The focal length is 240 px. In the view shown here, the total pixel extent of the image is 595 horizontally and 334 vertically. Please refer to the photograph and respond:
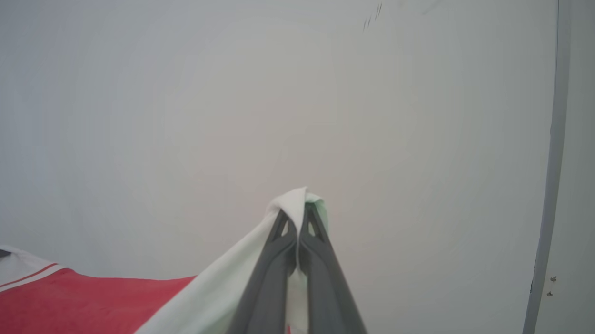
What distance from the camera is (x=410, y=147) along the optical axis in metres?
0.399

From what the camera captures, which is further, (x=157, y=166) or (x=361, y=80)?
(x=157, y=166)

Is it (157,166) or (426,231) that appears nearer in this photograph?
(426,231)

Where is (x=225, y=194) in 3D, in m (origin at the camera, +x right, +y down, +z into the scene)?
(-0.157, 0.060, 0.514)

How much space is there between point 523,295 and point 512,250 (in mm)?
95

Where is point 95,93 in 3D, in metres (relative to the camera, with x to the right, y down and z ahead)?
(-0.481, -0.176, 0.541)

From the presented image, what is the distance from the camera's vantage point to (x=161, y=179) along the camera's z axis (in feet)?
1.802

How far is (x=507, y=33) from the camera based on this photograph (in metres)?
0.324

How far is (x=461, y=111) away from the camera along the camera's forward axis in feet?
1.198

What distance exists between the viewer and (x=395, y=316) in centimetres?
49.2

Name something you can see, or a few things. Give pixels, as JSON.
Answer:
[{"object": "garment", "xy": [86, 303]}]

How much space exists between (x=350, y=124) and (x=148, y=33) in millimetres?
440

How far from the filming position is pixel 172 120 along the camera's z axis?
49.9cm

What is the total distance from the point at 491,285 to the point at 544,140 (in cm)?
26.8

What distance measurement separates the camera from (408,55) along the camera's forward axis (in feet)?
1.197

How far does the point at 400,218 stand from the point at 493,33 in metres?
0.325

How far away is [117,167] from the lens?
1.902 ft

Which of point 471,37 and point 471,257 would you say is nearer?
point 471,37
